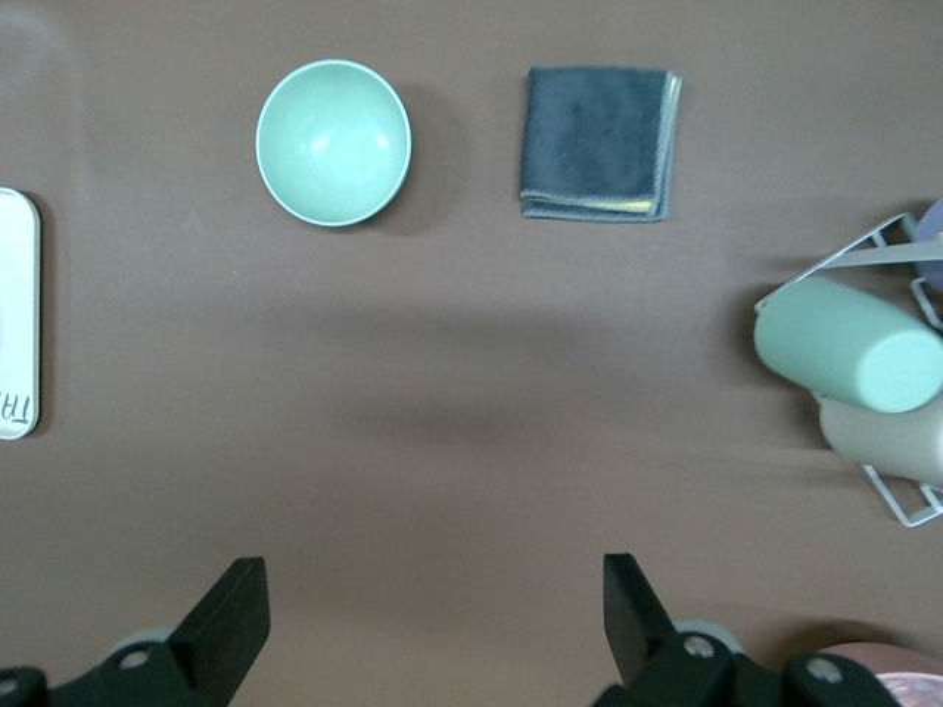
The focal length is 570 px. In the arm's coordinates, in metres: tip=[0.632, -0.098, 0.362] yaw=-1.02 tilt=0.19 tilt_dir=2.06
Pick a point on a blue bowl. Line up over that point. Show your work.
Blue bowl: pixel (332, 136)
Spot straight below the gripper: (535, 378)
Error right in the image ≈ -0.180 m
Error up in the image ≈ 0.222 m
Image right, in the arm's axes = (cos(yaw), sin(yaw)) = (cos(-1.02), sin(-1.02)) = (0.523, -0.852)
Image up, in the arm's axes = (-sin(yaw), cos(yaw)) = (0.852, 0.523)
Move = error right · image right + error up · image up = -0.180 · (0.523, -0.852) + 0.222 · (0.852, 0.523) = (0.095, 0.269) m
Target = tip + move = (0.632, -0.098) + (0.095, 0.269) = (0.727, 0.171) m
Length of the move = √(0.095² + 0.269²) = 0.285 m
Lined up to begin with (within 0.02 m)? 0.285 ≥ 0.02, so no
